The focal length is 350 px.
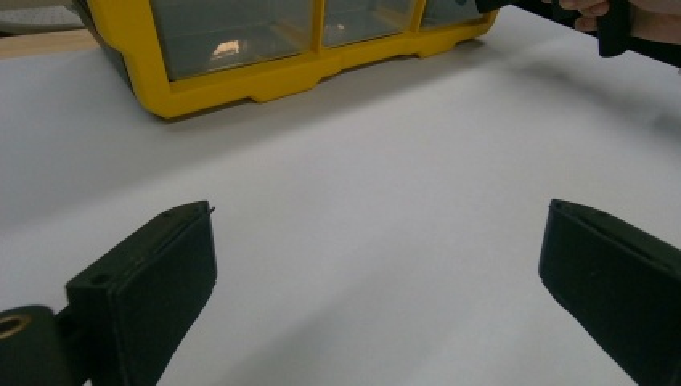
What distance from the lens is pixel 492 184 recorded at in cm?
23.1

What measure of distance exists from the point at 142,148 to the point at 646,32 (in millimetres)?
442

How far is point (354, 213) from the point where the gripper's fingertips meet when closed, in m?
0.083

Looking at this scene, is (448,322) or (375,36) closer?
(448,322)

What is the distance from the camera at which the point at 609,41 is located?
1.098 ft

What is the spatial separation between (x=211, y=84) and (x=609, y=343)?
0.234 m

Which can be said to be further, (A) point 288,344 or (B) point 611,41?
(B) point 611,41

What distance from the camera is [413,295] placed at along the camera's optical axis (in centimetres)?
16.5

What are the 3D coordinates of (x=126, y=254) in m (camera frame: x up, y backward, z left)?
(-0.011, -0.062, 0.038)

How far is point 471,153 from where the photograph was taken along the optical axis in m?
0.253

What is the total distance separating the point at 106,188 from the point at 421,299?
17.4cm

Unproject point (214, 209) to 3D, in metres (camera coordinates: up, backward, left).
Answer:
(-0.009, -0.184, 0.067)

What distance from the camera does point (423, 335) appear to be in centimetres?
15.1

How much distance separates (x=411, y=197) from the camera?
212 mm

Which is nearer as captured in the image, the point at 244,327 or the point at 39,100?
the point at 244,327

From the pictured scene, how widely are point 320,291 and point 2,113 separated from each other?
234mm

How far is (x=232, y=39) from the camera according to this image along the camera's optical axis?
233mm

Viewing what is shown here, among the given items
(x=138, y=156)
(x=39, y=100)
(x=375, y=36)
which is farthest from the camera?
(x=375, y=36)

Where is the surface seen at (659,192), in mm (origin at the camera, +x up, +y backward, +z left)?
(1, -249, -229)

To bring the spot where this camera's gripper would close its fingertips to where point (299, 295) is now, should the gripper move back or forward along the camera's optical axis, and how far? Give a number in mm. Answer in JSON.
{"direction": "forward", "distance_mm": 44}

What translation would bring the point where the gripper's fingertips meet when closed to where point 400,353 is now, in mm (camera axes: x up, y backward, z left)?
(-59, -31, -15)

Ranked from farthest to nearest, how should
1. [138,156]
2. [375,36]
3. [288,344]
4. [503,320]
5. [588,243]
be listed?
[375,36] → [138,156] → [503,320] → [288,344] → [588,243]

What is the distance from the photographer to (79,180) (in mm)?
188

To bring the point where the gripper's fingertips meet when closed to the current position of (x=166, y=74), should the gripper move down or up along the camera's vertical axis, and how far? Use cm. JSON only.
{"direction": "up", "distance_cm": 7.8}

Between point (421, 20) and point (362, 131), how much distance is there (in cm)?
16.2

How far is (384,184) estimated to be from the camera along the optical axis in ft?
0.714

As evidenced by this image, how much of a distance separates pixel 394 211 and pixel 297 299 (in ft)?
0.256
